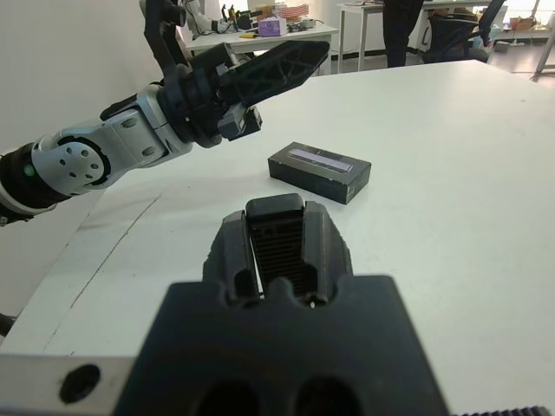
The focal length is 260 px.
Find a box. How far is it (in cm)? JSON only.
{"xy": [336, 177], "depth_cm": 27.1}
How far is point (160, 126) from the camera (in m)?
0.21
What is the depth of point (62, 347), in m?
0.18
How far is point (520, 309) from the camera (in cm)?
17.5
